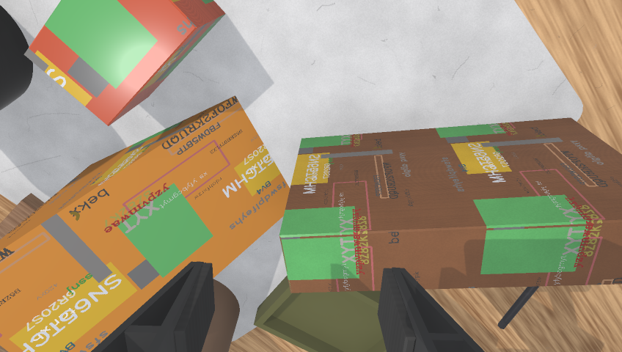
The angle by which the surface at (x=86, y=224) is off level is 44 degrees.
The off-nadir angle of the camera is 30 degrees.
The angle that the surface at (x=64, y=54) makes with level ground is 0 degrees.
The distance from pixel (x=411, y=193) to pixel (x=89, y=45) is 18.8 centimetres.
